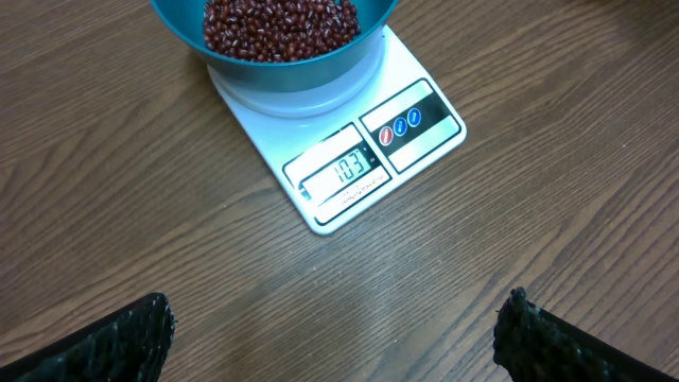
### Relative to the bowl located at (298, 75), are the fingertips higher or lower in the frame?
Lower.

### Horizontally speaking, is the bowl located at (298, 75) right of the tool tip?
no

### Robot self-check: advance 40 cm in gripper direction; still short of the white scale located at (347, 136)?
no

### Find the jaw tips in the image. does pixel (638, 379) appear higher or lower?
Lower.

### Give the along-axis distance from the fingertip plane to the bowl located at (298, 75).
Approx. 15.4 cm.

